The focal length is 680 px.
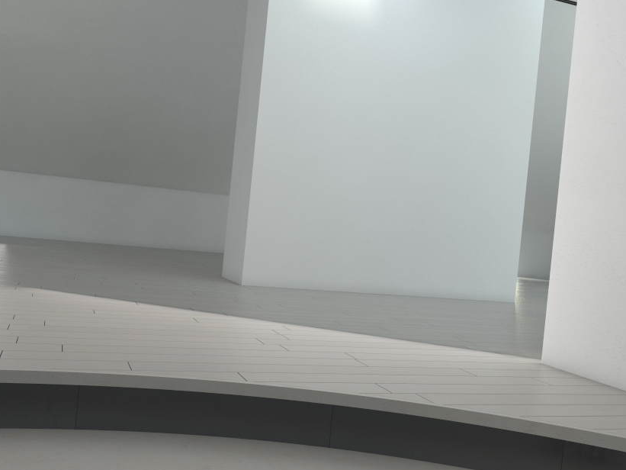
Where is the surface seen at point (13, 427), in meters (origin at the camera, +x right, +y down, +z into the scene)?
(-0.89, 0.57, 2.00)

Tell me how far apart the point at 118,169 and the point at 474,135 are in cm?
557

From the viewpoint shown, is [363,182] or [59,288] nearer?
[59,288]

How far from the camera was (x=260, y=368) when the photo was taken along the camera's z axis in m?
2.35

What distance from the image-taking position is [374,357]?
2777 millimetres

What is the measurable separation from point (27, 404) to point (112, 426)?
255 mm

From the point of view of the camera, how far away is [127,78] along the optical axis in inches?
329

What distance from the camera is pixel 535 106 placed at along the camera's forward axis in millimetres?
9779

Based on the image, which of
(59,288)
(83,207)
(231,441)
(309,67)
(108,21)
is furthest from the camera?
(83,207)

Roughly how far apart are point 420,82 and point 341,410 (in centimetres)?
435

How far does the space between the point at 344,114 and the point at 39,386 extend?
410 cm

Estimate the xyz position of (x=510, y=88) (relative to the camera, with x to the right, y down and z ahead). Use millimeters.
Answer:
(1828, -1352, 6260)

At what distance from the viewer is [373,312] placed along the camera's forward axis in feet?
14.5

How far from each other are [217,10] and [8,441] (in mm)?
6611

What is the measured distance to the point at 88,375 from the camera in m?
2.05

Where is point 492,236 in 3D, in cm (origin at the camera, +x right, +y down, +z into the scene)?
(166, 1, 626)

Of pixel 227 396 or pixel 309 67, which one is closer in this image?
pixel 227 396

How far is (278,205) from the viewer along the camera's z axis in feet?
18.1

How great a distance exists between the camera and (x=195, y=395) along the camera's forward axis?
6.89 feet

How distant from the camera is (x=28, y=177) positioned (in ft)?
31.3

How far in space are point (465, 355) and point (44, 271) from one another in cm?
334

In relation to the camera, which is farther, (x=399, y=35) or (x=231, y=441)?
(x=399, y=35)

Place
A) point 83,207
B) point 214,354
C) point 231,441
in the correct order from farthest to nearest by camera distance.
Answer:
point 83,207
point 214,354
point 231,441
